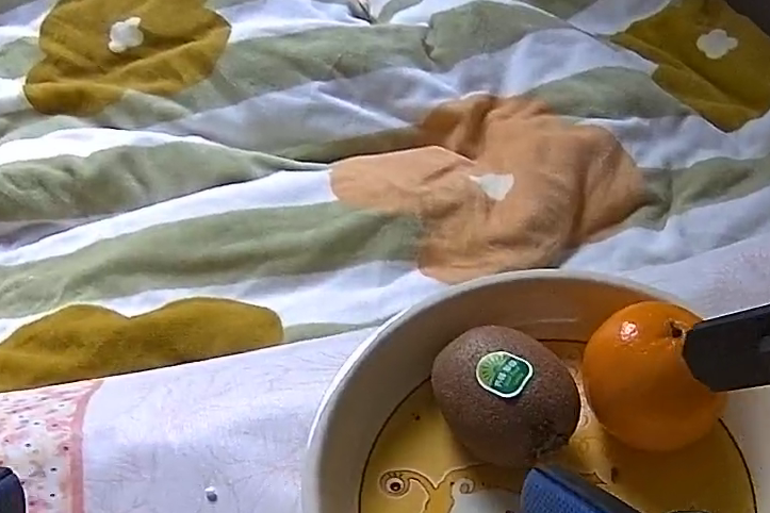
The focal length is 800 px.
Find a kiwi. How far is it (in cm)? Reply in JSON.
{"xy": [506, 393], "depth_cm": 28.4}
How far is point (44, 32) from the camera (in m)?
0.944
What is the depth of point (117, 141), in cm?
79.8
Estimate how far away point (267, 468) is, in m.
0.327
